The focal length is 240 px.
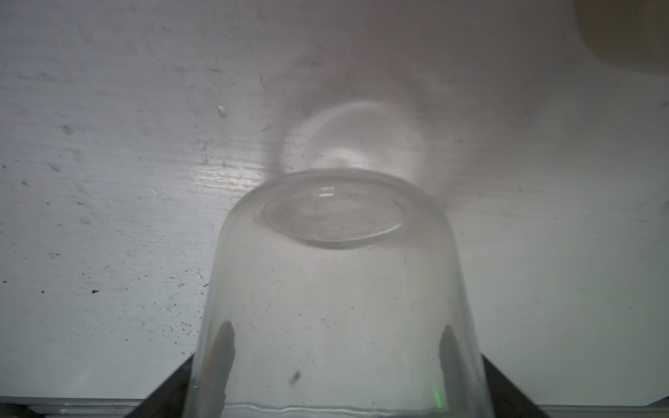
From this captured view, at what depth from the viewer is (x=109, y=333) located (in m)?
0.184

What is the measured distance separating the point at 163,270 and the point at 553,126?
0.681ft

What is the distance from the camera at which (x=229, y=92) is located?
0.086 meters

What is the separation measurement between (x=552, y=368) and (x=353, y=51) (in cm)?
33.1

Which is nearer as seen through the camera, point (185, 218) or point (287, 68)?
point (287, 68)

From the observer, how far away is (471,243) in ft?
0.435

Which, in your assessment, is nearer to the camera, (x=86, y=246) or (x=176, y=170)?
(x=176, y=170)

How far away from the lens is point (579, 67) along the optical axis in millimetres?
82

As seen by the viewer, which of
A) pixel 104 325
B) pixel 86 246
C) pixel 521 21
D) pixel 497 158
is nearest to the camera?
pixel 521 21

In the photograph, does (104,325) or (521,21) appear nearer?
(521,21)

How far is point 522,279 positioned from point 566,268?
0.084ft

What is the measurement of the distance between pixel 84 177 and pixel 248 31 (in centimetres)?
9.8

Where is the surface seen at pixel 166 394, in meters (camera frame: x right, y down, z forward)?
(-0.046, 0.047, 0.065)

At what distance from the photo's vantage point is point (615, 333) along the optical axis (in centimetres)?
19.7

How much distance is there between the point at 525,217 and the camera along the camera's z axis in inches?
4.79

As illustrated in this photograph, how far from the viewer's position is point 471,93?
0.087 m

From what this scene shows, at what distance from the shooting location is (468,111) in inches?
3.57

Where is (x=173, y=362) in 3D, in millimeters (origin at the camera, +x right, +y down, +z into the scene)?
(-146, 129, 215)

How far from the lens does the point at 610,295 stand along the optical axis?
0.164 meters

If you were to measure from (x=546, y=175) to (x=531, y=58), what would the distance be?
52 millimetres

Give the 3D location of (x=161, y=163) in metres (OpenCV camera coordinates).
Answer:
(-0.074, -0.018, 0.102)

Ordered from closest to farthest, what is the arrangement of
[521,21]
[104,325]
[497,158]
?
1. [521,21]
2. [497,158]
3. [104,325]

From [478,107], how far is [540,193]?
0.058m
